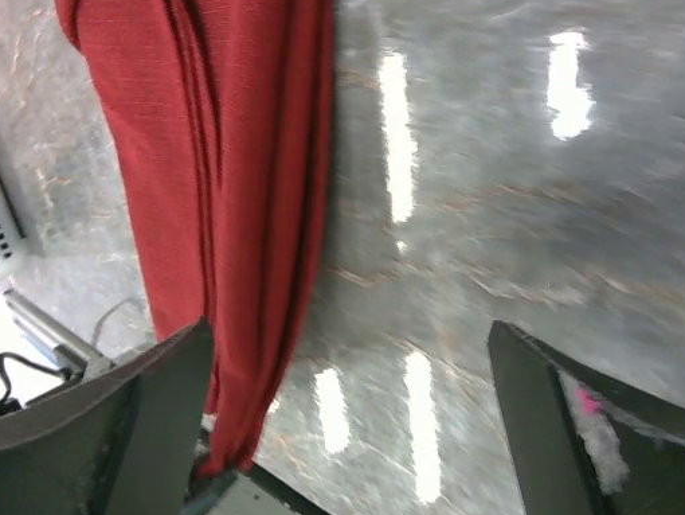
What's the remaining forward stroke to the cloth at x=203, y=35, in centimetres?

13.0cm

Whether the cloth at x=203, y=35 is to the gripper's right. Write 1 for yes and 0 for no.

0

